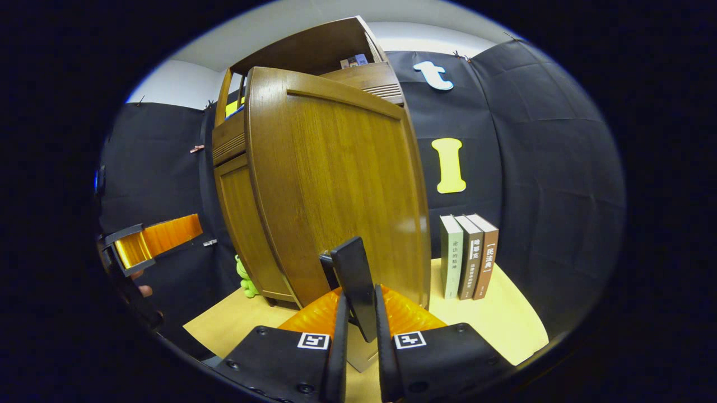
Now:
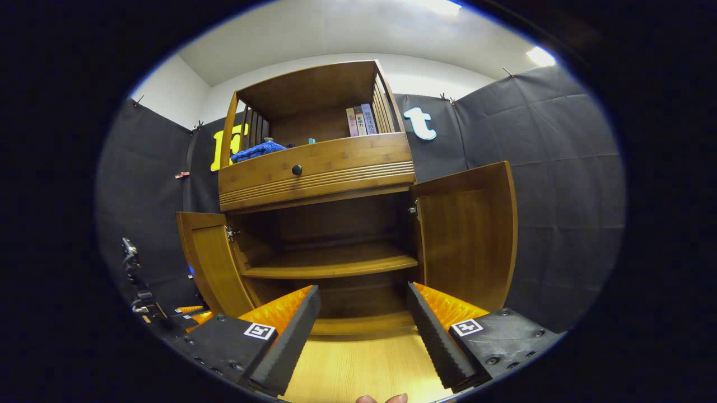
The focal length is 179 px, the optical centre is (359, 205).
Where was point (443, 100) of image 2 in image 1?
[457, 57]
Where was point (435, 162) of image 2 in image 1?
[454, 111]
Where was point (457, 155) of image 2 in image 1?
[479, 106]
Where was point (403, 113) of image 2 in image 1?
[412, 65]
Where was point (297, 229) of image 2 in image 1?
hidden
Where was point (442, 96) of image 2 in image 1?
[456, 53]
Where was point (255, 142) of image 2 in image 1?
hidden
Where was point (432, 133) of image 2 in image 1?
[448, 84]
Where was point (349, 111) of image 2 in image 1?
[344, 62]
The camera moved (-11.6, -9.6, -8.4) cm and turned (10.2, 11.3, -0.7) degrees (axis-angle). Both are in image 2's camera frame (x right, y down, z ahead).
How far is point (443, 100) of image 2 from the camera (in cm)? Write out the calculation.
Same point in image 1: (457, 57)
Lens distortion: too large to triangulate
Depth by eye ≈ 102.5 cm
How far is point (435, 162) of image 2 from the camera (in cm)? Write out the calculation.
Same point in image 1: (454, 111)
Lens distortion: too large to triangulate
Depth by eye ≈ 99.5 cm
